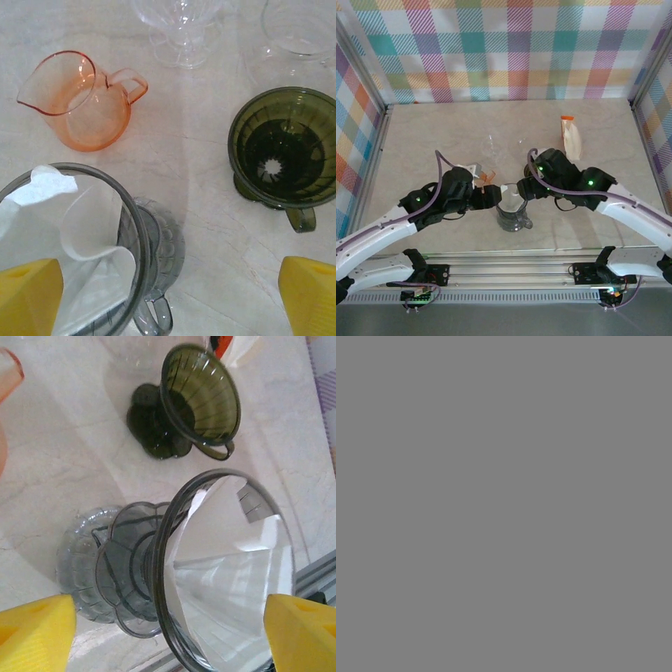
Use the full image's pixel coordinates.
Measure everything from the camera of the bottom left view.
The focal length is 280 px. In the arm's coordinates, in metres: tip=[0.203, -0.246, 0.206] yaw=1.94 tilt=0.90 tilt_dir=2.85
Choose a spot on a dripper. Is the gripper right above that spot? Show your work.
Dripper: at (129, 567)
Where the gripper would land: (37, 581)
Offset right in the image ≈ 0.033 m
Offset up in the image ≈ 0.012 m
Image right, in the arm's axes = (cos(yaw), sin(yaw)) = (cos(1.94), sin(1.94)) = (-0.361, 0.933)
Image up, in the arm's axes = (-sin(yaw), cos(yaw)) = (-0.933, -0.361)
Move = offset right × image right + offset up × image up = 0.033 × (-0.361, 0.933) + 0.012 × (-0.933, -0.361) = (-0.023, 0.026) m
Target = tip + move = (0.203, -0.246) + (-0.023, 0.026) = (0.180, -0.220) m
Distance to move = √((-0.023)² + 0.026²) = 0.035 m
Lined up (within 0.02 m)? 0.035 ≥ 0.02, so no
